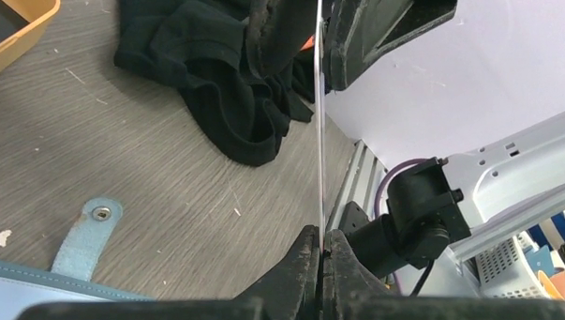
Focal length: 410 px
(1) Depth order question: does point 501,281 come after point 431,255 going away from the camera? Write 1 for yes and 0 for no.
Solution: 1
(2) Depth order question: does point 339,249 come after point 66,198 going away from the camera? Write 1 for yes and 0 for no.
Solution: 0
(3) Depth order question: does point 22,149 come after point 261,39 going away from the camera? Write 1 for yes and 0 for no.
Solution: 1
